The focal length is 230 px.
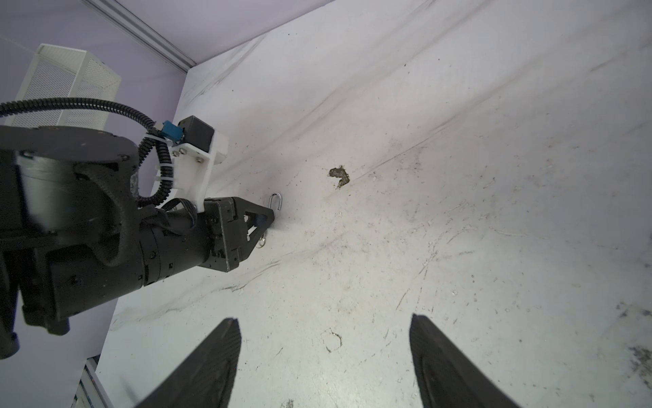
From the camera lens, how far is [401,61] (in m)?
0.272

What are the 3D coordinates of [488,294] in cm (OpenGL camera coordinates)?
(13.1, -7.1, -18.0)

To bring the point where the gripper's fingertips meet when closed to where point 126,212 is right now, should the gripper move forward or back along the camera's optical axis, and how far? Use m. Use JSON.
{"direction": "forward", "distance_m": 0.057}

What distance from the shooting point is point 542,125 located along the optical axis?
0.613 feet

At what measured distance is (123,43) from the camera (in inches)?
21.21

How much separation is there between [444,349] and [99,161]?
0.622 ft

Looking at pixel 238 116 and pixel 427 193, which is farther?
pixel 238 116

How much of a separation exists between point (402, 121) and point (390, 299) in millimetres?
175

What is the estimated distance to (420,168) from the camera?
23.1cm

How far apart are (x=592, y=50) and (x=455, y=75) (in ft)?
0.311

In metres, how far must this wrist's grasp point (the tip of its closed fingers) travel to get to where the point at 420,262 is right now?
0.148

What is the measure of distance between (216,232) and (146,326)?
1.180 ft

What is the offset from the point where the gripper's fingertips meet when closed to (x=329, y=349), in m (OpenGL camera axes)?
(0.008, -0.096, -0.142)

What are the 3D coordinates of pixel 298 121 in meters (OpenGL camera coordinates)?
(-0.036, 0.105, -0.342)

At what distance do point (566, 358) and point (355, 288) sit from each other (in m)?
0.154

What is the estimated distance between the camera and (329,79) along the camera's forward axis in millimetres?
327

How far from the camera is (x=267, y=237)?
320 mm

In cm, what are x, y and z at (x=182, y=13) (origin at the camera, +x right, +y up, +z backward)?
(-30.3, 37.5, -49.8)

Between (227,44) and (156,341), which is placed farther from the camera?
(227,44)

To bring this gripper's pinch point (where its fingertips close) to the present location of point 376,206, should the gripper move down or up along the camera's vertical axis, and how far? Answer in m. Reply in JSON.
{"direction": "up", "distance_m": 0.042}

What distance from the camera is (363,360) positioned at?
0.710ft

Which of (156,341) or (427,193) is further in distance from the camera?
(156,341)

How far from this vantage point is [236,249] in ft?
0.773

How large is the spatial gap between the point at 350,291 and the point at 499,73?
0.800ft

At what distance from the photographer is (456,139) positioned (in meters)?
0.219

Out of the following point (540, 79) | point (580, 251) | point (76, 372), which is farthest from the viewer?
point (76, 372)

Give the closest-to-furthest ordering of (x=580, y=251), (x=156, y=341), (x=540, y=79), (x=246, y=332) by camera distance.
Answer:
(x=580, y=251) < (x=540, y=79) < (x=246, y=332) < (x=156, y=341)
